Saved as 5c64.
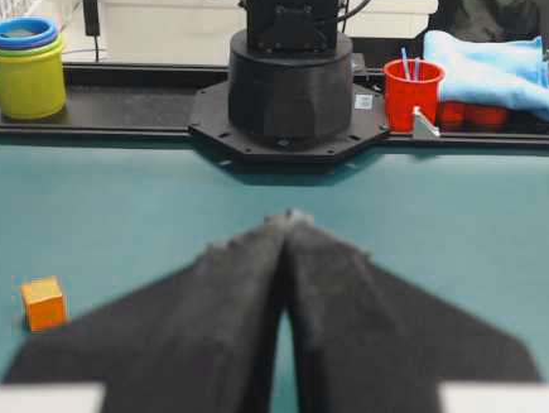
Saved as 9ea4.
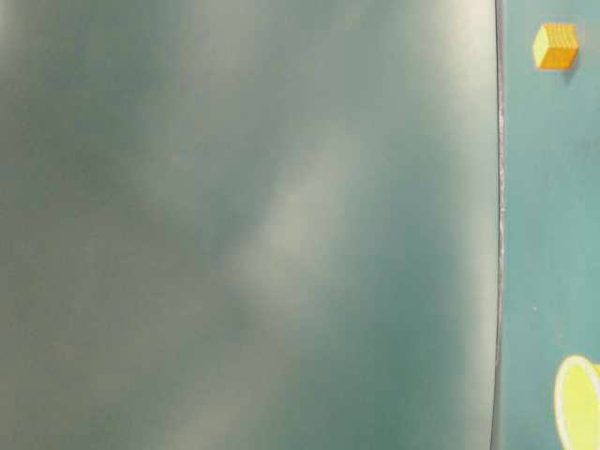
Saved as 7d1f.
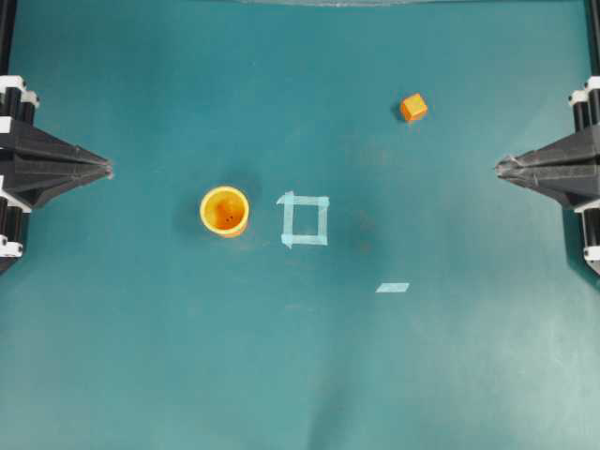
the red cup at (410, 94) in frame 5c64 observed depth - 32 inches
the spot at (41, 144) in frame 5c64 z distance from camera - 31 inches
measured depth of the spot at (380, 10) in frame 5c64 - 51 inches
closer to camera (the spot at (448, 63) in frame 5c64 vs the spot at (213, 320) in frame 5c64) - the spot at (213, 320) in frame 5c64
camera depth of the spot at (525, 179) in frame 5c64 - 29 inches
